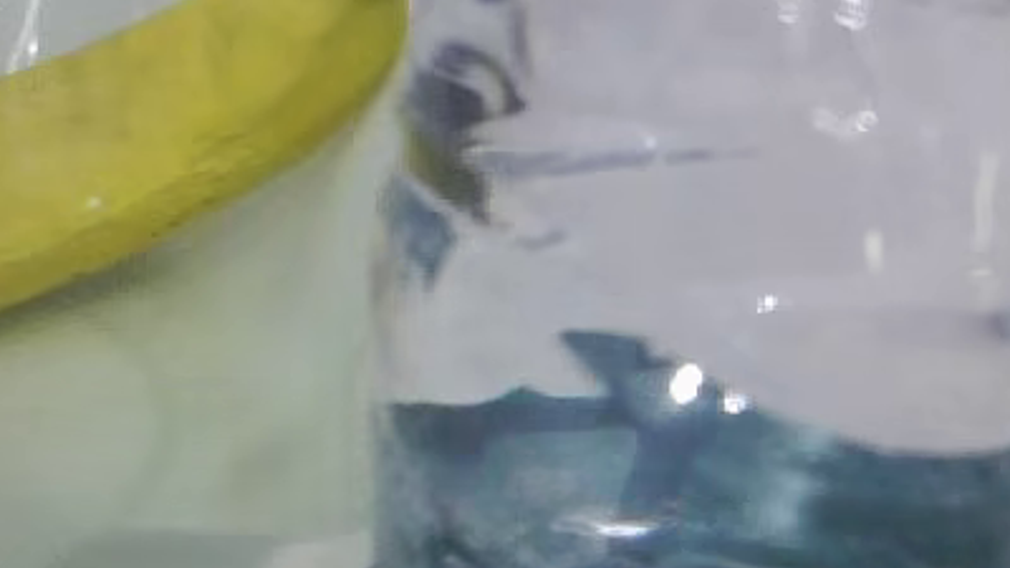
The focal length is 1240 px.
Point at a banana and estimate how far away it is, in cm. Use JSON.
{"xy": [16, 183], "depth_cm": 21.6}
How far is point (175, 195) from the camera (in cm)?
22.8
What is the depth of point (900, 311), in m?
0.292
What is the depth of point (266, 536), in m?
0.203
